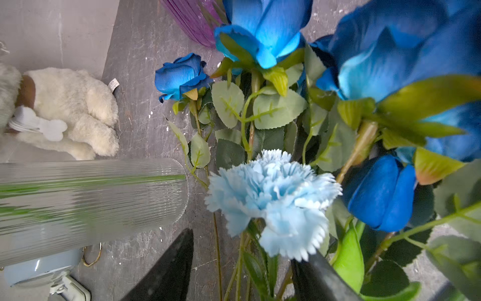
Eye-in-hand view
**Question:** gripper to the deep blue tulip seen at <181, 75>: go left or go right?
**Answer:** left

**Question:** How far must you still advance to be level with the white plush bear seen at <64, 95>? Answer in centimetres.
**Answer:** 22.0

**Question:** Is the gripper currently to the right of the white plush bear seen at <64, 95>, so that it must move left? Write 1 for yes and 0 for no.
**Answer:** 1

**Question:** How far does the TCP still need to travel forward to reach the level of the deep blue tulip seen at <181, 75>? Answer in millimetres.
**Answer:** 144

